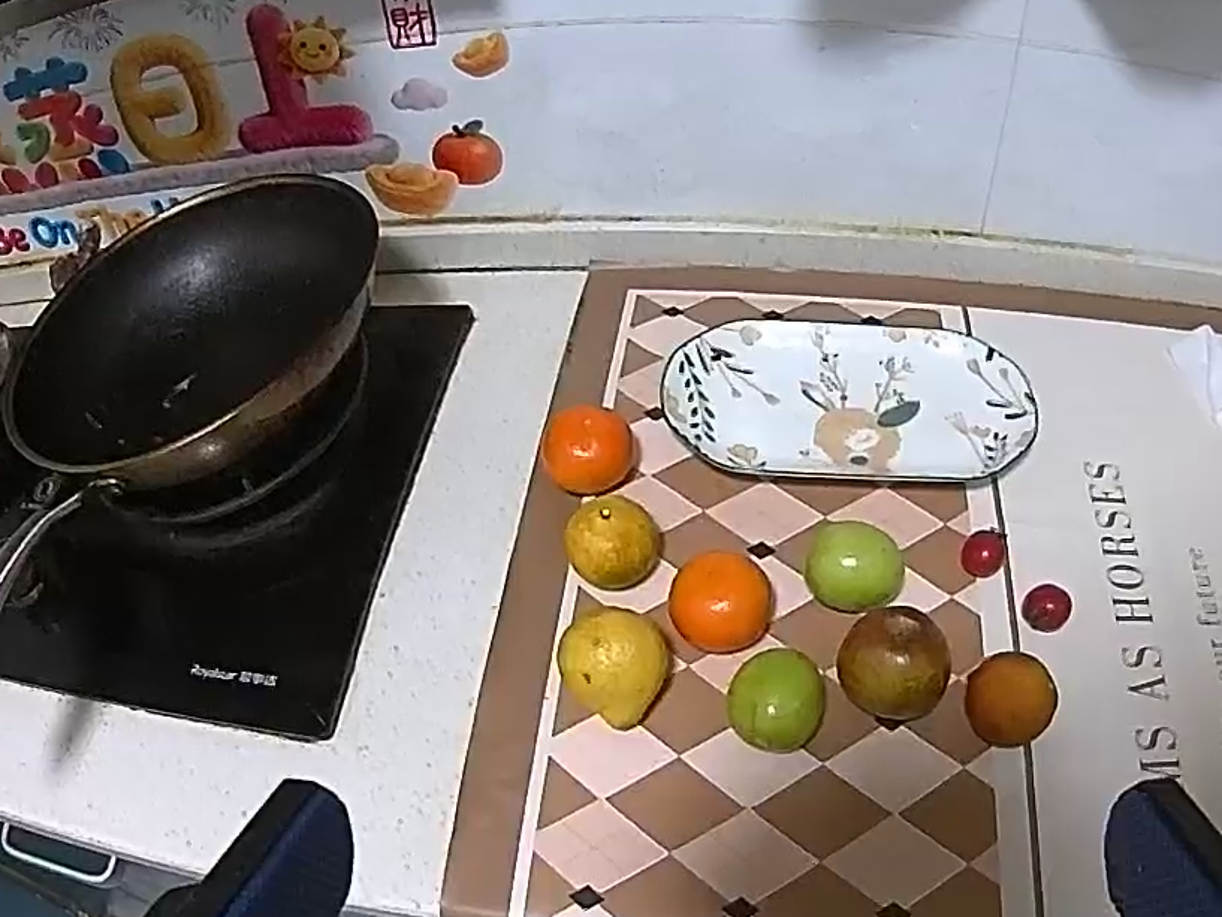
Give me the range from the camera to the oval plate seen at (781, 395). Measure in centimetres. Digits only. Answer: 67.4
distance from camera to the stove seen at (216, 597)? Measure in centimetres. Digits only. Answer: 56.5
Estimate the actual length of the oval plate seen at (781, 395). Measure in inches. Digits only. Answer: 10.9
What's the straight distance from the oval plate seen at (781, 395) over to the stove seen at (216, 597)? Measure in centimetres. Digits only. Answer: 43.5
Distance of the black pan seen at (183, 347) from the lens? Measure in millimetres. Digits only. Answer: 632
